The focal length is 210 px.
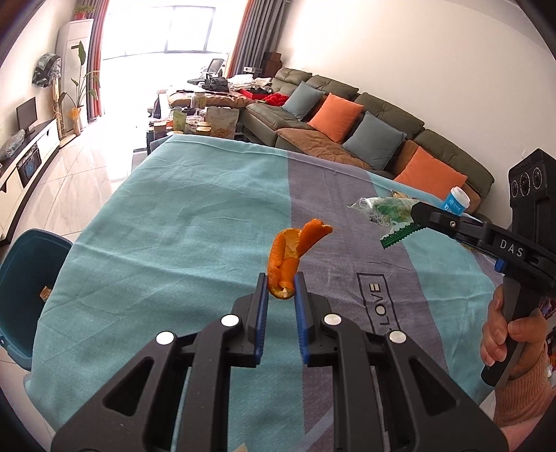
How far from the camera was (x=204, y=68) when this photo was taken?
3204 millimetres

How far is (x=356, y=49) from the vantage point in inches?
65.10

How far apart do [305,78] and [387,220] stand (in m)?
2.609

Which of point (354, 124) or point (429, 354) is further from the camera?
point (354, 124)

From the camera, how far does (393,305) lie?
0.187 metres

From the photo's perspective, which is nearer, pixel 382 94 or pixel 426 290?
pixel 426 290

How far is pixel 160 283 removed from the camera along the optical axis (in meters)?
0.141

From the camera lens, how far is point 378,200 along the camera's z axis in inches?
7.16

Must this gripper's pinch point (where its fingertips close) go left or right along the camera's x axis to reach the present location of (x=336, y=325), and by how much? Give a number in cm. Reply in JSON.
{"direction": "right", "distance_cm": 2.2}

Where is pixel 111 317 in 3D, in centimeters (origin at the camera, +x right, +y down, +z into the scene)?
(-12.3, 6.8, 10.8)

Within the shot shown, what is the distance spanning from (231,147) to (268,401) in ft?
1.107

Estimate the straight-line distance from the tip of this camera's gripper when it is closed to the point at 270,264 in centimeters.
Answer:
1.2

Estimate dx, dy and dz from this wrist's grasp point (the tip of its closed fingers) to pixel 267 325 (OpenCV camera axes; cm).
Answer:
(-0.9, 3.9, 1.4)

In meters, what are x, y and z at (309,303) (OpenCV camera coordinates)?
(0.013, 0.035, 0.091)

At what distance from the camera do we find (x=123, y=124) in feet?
6.693

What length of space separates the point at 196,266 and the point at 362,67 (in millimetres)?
2453

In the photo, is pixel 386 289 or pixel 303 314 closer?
pixel 303 314

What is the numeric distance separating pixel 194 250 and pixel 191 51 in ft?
16.335

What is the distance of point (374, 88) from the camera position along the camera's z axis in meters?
1.656

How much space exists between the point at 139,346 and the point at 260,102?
2457 millimetres

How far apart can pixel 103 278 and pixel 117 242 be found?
0.041m

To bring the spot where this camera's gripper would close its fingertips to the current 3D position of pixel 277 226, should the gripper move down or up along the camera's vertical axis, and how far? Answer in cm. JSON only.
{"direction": "up", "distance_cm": 3.3}

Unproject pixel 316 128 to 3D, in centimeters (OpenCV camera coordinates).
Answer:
(33.1, -87.1, 178.0)

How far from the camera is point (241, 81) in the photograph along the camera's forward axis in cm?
236.1

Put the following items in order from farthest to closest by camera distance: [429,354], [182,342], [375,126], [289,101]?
[289,101] > [375,126] > [429,354] > [182,342]

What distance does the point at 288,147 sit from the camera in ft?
5.016

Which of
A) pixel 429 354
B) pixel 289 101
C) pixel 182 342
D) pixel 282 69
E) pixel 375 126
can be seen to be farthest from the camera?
pixel 282 69
